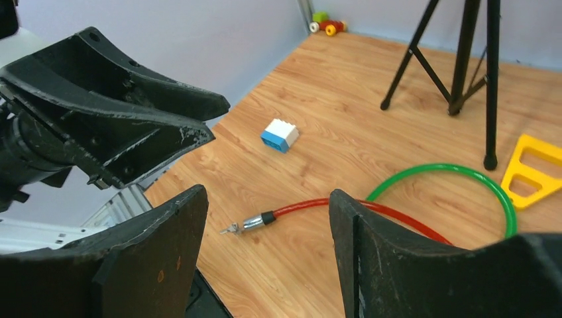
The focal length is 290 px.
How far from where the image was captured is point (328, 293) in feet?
1.436

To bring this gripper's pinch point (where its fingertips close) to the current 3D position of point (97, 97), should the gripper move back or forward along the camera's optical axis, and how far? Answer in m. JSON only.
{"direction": "forward", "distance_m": 0.033}

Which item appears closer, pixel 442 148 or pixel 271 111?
pixel 442 148

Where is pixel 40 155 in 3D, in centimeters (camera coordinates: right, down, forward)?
(-18.2, -0.2, 21.5)

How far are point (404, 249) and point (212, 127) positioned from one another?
78.7cm

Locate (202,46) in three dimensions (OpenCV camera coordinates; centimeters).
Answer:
(-19.4, -28.5, 72.8)

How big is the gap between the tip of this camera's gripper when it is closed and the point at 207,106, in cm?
11.0

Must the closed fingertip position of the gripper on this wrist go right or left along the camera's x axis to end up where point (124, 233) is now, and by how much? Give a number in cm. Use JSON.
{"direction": "left", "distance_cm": 3.9}

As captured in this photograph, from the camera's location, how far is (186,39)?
2.284 ft

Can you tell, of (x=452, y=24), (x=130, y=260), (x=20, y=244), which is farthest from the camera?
(x=452, y=24)

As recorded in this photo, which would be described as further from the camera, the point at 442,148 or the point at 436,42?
the point at 436,42

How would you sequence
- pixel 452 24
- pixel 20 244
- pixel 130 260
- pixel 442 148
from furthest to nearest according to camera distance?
pixel 452 24
pixel 442 148
pixel 20 244
pixel 130 260

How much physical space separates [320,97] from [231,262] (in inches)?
16.80

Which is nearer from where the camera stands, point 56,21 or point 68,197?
point 56,21

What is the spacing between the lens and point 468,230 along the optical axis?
1.378 feet

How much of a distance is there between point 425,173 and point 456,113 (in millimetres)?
138

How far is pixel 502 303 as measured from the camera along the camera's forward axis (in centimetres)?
3.8

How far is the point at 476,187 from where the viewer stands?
0.451 metres

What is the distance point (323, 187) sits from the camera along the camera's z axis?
0.549 metres

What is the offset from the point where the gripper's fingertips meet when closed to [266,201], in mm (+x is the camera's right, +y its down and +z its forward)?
(-17, 72, 427)

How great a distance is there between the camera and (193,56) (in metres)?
0.726

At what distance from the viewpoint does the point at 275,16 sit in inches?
32.76

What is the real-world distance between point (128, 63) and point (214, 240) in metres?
0.421

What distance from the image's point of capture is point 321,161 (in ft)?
1.920

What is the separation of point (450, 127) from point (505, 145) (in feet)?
0.291

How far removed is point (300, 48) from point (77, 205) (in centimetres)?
73.7

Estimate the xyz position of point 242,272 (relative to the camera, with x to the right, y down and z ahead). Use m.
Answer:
(-0.064, 0.206, 0.506)
